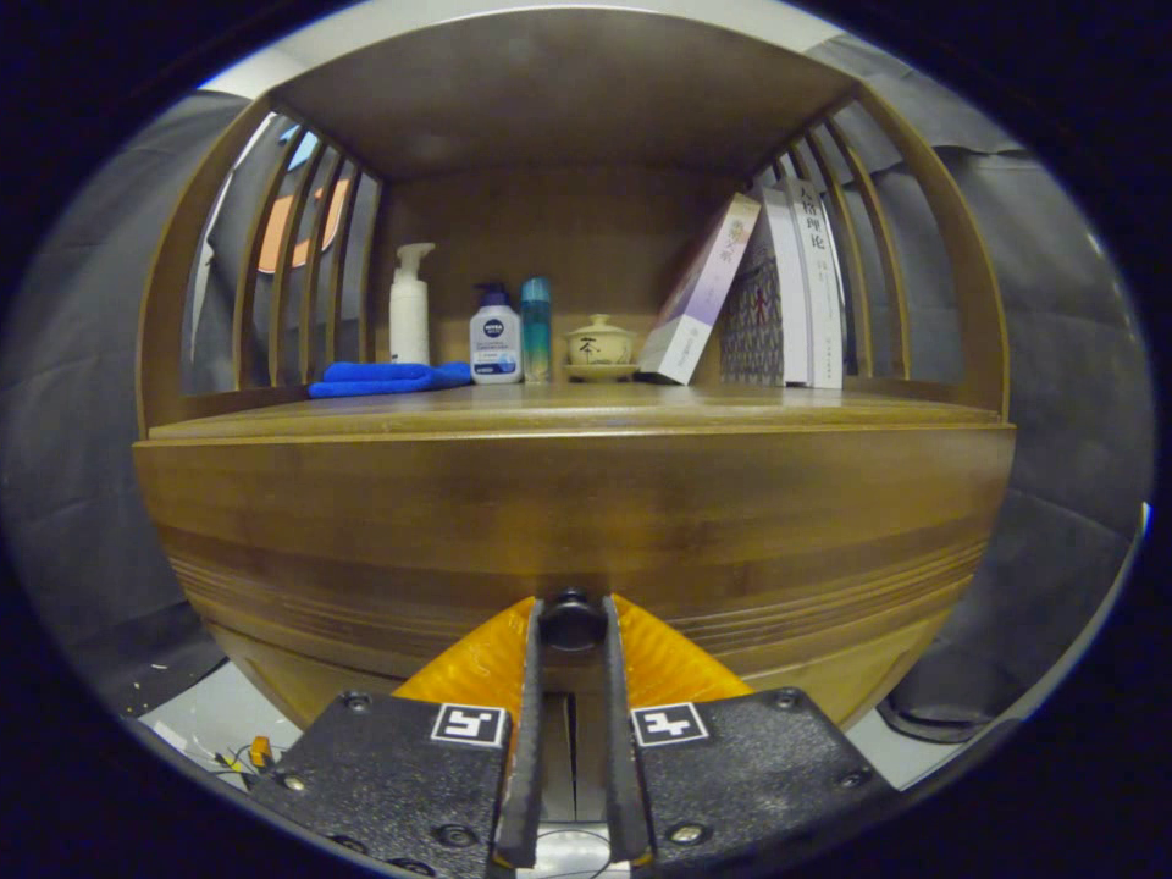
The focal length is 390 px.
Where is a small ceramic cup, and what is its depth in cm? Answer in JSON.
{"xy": [597, 343], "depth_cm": 39.5}
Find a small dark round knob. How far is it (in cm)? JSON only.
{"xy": [570, 618], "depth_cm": 12.4}
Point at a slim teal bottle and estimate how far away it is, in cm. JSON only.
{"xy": [537, 291], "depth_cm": 41.6}
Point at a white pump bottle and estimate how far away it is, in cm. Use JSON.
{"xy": [407, 294], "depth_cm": 37.7}
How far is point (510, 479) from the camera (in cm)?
13.4
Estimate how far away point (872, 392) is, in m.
0.267
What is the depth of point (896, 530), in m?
0.139
